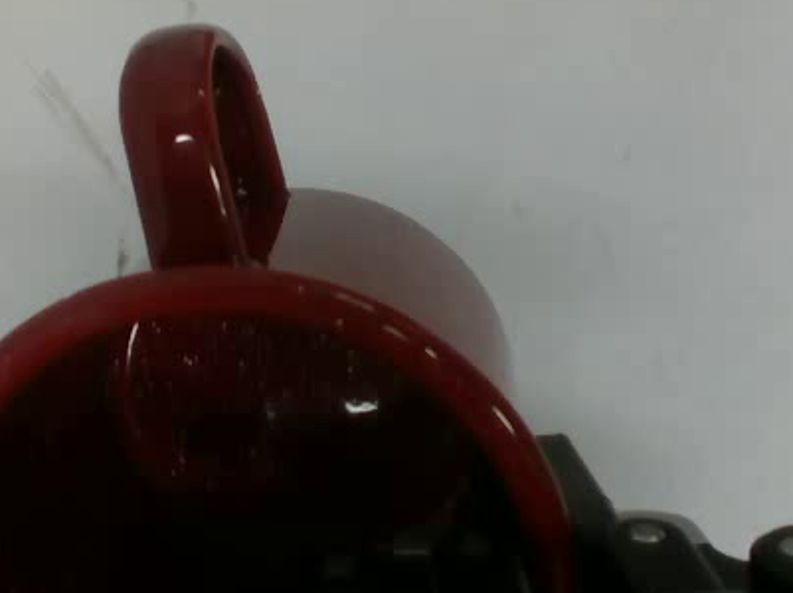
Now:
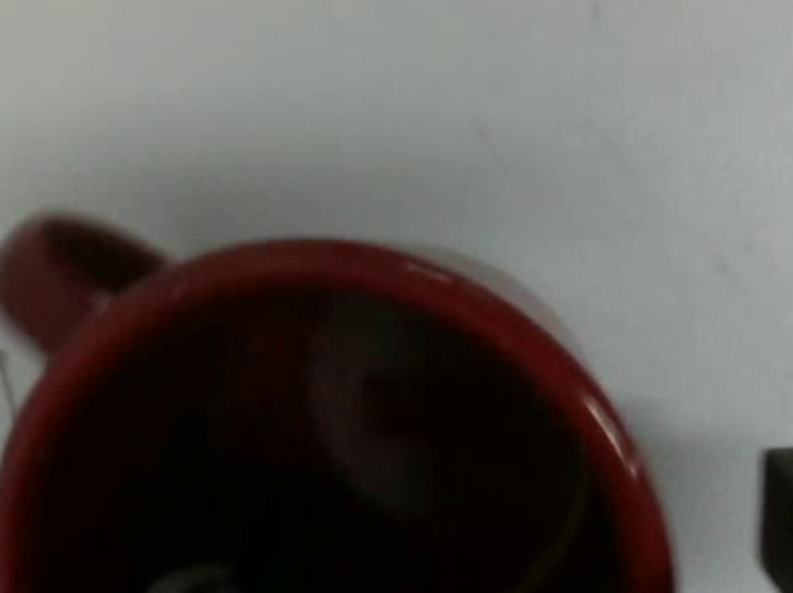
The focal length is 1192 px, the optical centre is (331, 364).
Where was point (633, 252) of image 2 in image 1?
[601, 333]
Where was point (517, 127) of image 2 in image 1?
[547, 216]
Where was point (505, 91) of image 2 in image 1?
[547, 188]
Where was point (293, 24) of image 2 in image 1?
[415, 92]
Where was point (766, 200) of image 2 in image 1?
[707, 328]
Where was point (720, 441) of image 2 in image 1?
[618, 495]
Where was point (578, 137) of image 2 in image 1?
[588, 238]
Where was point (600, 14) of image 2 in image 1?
[632, 156]
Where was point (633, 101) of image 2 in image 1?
[636, 225]
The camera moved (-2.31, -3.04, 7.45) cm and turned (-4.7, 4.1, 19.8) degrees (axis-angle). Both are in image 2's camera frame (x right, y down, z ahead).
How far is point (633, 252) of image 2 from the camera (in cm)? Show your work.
Match in image 1: (601, 333)
Lens distortion: small
Without the rotation = (601, 333) rotated by (4.7, -4.1, -19.8) degrees = (473, 163)
Disparity in x = 473 - 633 = -160 px
Pixels from centre = 473 - 331 = 142 px
Depth = (focal length * move right - pixels from centre * move ahead) / disparity = (1192 * (-2.31) - 142 * 7.45) / (-160) = (-2753.52 - 1057.9) / (-160) = -3811.42 / (-160) = 23.8 cm
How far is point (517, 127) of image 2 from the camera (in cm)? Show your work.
Match in image 1: (547, 216)
Lens distortion: small
Without the rotation = (547, 216) rotated by (4.7, -4.1, -19.8) degrees = (384, 68)
Disparity in x = 384 - 517 = -133 px
Pixels from centre = 384 - 331 = 53 px
Depth = (focal length * move right - pixels from centre * move ahead) / disparity = (1192 * (-2.31) - 53 * 7.45) / (-133) = (-2753.52 - 394.85) / (-133) = -3148.37 / (-133) = 23.7 cm
